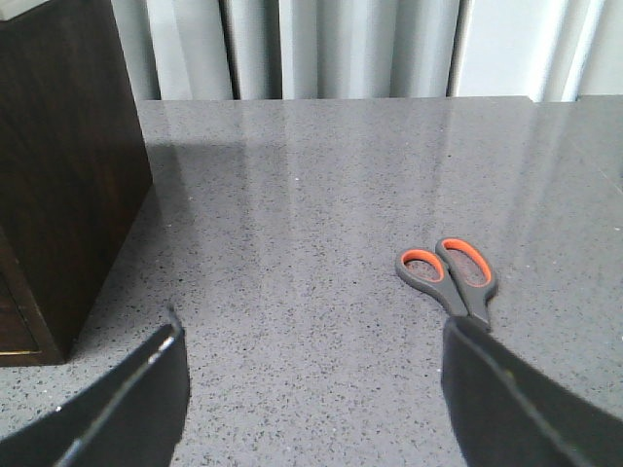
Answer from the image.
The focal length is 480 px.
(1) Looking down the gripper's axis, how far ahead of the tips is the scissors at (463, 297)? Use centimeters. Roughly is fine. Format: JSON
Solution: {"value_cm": 23}
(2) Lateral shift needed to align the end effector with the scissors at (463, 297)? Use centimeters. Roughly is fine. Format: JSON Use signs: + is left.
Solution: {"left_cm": -12}
